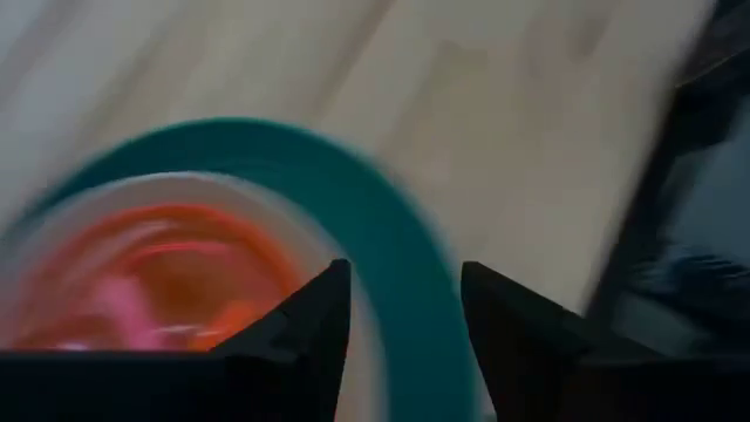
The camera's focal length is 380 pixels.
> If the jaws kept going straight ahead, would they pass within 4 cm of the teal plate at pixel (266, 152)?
no
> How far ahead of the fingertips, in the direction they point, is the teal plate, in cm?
Looks like 10.5 cm.
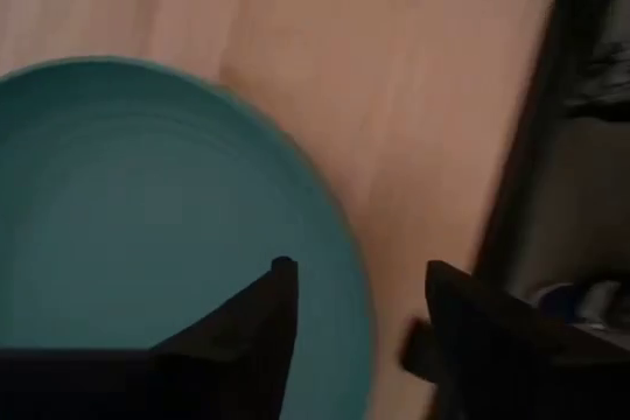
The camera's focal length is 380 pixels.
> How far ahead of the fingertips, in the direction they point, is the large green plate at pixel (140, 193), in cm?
Looks like 8.2 cm.
